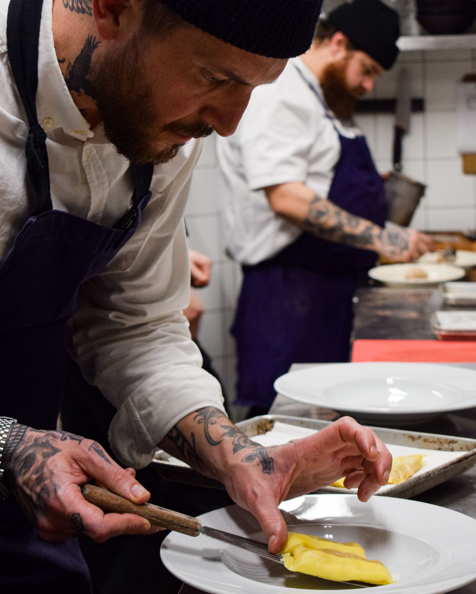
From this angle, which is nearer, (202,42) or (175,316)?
(202,42)

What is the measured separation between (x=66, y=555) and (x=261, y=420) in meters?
0.36

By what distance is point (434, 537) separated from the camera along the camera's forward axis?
0.77 m

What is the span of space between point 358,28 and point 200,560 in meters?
2.54

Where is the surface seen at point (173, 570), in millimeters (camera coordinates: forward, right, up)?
(706, -64, -272)

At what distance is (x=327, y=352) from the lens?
118 inches

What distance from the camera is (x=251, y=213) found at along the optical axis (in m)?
2.91

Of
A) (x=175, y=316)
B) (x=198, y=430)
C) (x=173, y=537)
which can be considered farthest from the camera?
(x=175, y=316)

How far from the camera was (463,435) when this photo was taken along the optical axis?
3.73 feet

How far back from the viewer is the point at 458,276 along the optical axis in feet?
8.41

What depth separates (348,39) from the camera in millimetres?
2848

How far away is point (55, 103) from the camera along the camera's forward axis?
0.94 metres

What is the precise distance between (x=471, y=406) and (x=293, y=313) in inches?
73.7

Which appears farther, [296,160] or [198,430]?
[296,160]

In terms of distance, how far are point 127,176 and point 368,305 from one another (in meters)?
1.28

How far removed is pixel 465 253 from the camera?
120 inches

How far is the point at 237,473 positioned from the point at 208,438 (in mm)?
106

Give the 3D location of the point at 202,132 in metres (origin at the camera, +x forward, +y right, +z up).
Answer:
(0.95, -0.05, 0.22)

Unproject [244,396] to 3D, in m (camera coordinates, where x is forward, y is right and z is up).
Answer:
(3.06, 0.03, -0.43)

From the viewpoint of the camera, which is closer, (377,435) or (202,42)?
(202,42)

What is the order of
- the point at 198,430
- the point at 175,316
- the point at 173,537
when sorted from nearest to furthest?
1. the point at 173,537
2. the point at 198,430
3. the point at 175,316

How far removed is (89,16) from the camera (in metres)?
0.91

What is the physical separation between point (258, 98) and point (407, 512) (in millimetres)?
2155
